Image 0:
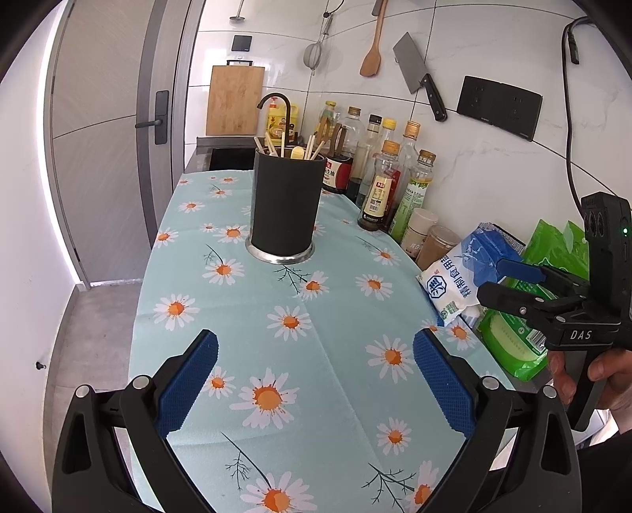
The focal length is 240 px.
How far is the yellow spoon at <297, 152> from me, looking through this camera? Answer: 29.7 centimeters.
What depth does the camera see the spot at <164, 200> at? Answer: 112.3 centimeters.
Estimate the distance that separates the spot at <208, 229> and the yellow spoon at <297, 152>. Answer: 23.6 centimeters.
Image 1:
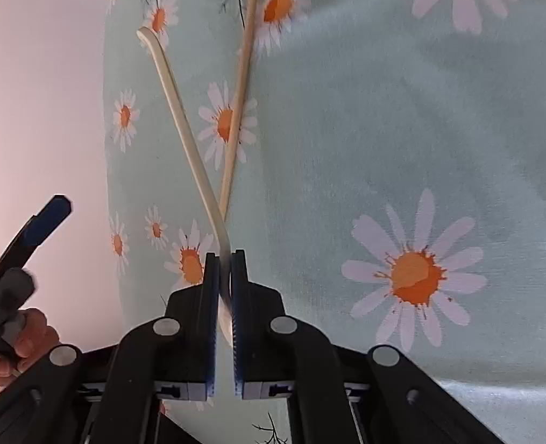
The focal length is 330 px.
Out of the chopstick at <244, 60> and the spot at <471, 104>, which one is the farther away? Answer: The chopstick at <244, 60>.
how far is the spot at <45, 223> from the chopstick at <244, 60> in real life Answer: 19.2 centimeters.
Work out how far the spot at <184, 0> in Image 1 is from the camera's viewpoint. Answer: 20.3 centimeters.
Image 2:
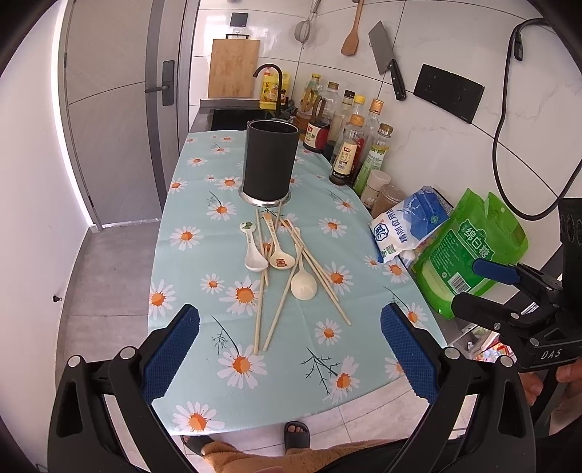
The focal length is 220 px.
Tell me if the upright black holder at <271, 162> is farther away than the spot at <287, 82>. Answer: No.
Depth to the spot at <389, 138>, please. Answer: 47.1 centimeters.
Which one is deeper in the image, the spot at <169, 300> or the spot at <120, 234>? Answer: The spot at <120, 234>.
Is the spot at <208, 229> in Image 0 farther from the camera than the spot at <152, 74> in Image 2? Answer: No.
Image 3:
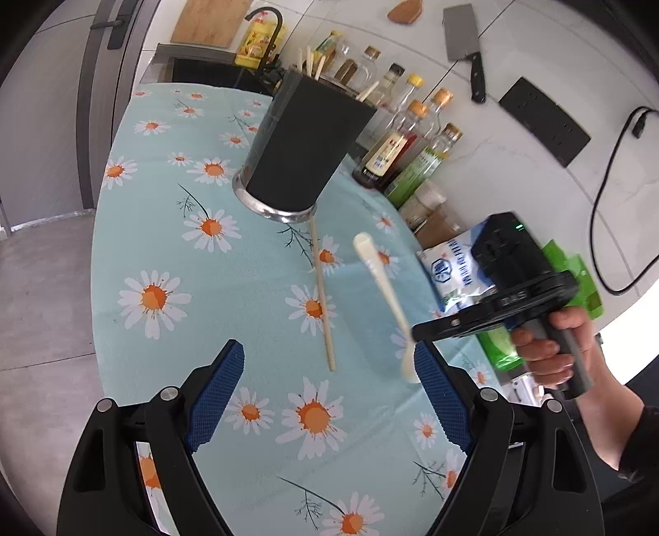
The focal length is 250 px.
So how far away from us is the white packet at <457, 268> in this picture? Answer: 37.6 centimeters.
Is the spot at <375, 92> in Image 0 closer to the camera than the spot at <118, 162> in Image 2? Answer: Yes.
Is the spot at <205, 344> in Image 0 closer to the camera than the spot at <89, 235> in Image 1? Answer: Yes.
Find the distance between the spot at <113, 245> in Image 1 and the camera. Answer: 32.8 centimeters.
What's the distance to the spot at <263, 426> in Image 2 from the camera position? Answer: 20.1 centimeters.
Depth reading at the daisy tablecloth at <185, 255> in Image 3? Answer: 20.5 centimeters.
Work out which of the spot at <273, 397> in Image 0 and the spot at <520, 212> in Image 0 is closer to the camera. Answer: The spot at <273, 397> in Image 0.
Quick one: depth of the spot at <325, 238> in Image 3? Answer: 32.2 centimeters.
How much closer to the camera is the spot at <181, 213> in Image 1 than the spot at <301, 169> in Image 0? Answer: 7.3 centimeters.
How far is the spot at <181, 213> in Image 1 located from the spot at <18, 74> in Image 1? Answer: 136.0 centimeters.
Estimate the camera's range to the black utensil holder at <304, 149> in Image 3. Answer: 23.3 centimeters.
